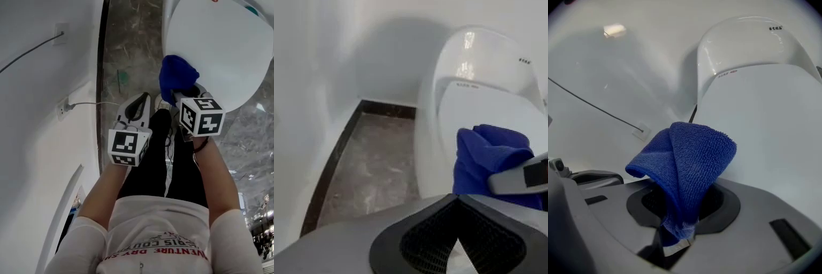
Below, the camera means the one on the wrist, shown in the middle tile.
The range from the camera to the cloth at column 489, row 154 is 13.8 cm.
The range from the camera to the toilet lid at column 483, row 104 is 34.6 cm.
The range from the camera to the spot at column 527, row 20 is 48.5 cm.
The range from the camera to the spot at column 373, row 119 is 94.7 cm.
